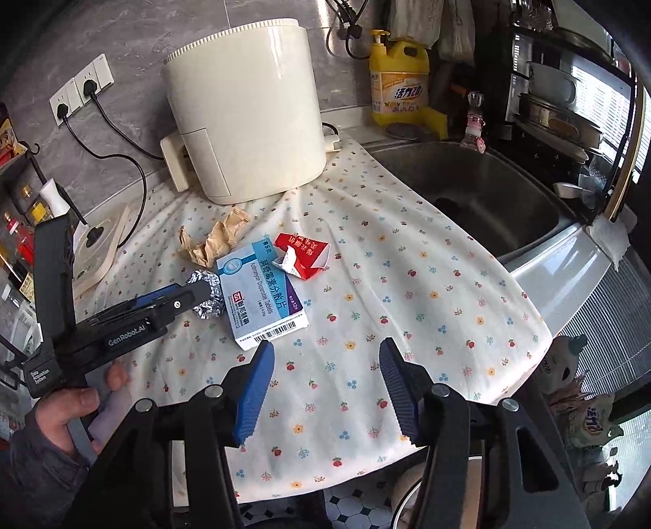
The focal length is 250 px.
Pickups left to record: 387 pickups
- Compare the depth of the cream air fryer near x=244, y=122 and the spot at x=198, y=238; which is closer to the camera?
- The cream air fryer near x=244, y=122.
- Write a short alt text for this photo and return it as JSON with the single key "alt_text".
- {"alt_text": "A gripper held over a kitchen counter with a patterned cloth, a small box and crumpled scraps beside a sink"}
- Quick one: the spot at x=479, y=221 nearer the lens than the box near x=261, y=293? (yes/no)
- No.
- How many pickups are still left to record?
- There are 387 pickups left to record.
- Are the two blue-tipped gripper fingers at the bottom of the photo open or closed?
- Open, with nothing between the tips
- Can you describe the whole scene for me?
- A hand holds a black gripper device over a kitchen counter covered with a white cloth dotted with small colourful flowers. A blue and white box and some crumpled scraps lie on the cloth, in front of a large pale appliance. A sink and a yellow bottle are behind and to the right, and a grey wall with power sockets is at the back left.
